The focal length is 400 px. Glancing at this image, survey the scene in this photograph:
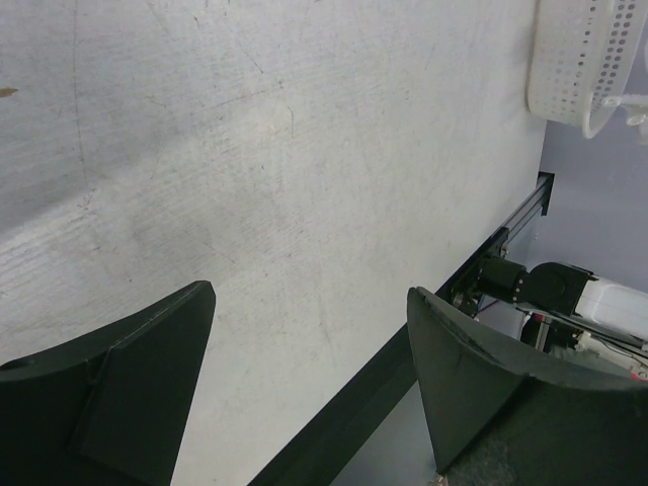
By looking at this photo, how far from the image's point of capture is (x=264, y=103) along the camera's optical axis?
0.247m

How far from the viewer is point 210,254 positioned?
0.825ft

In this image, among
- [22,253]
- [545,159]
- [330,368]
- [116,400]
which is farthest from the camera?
[545,159]

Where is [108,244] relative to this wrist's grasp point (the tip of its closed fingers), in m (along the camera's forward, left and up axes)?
(0.054, 0.105, 0.019)

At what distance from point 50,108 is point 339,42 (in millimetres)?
188

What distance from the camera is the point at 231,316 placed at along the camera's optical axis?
281 millimetres

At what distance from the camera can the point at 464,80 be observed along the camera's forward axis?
0.420m

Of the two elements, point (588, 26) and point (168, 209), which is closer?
point (168, 209)

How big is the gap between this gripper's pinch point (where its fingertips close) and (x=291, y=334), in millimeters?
195

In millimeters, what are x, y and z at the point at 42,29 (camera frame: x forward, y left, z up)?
(159, 113, 88)

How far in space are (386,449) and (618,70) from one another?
626mm

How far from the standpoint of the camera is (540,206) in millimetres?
795

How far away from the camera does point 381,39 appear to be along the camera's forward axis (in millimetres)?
307

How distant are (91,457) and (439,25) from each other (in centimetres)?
40.2

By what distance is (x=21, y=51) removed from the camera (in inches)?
6.15

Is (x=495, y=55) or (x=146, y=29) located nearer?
(x=146, y=29)

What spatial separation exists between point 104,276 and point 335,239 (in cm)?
18.5

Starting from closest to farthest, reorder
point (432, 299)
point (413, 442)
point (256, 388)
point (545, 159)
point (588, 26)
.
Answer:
1. point (432, 299)
2. point (256, 388)
3. point (588, 26)
4. point (413, 442)
5. point (545, 159)

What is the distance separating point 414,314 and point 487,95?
42.4cm

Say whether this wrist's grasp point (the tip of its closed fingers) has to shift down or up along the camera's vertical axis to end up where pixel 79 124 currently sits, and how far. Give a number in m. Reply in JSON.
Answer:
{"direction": "up", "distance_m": 0.073}

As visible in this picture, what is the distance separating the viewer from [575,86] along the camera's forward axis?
0.490 meters

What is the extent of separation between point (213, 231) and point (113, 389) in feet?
0.570

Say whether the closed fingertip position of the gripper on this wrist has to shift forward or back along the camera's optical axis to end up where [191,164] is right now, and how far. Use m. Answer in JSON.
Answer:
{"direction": "forward", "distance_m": 0.075}

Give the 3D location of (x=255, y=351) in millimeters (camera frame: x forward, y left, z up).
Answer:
(310, 51, -81)

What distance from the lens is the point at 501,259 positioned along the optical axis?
60.6 cm

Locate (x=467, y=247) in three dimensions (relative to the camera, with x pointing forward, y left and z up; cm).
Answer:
(57.1, -20.9, 0.0)

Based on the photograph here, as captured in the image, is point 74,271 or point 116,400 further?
point 74,271
